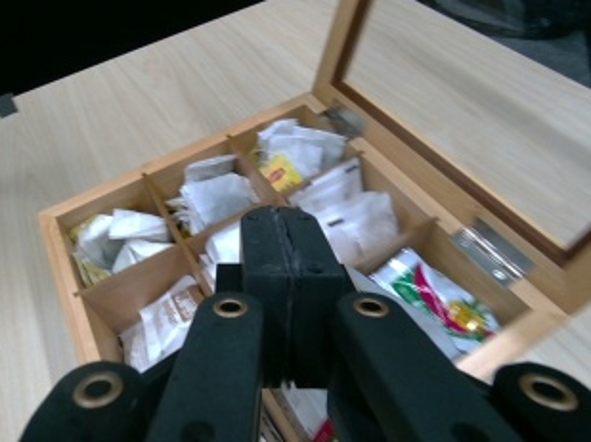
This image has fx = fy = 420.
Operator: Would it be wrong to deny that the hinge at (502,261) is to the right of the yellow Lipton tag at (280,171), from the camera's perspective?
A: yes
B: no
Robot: A
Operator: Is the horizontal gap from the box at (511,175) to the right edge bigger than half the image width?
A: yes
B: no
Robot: B
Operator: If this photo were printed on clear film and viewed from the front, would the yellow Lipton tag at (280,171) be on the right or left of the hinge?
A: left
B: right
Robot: A
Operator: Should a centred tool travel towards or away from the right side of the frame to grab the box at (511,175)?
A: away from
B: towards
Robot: B
